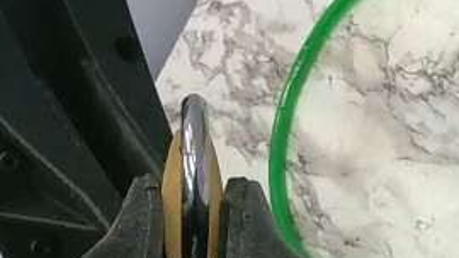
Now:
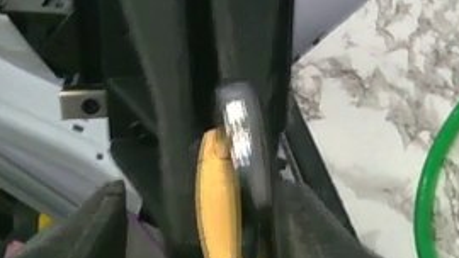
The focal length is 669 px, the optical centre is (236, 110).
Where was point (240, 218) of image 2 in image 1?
moved
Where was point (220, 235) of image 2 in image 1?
moved
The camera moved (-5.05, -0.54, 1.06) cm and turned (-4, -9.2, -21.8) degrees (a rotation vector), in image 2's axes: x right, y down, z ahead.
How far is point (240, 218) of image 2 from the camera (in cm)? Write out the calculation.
Same point in image 1: it moved, so can't triangulate
Estimated depth ≈ 12.7 cm
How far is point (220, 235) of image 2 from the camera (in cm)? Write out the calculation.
Same point in image 1: it moved, so can't triangulate
Estimated depth ≈ 12.4 cm
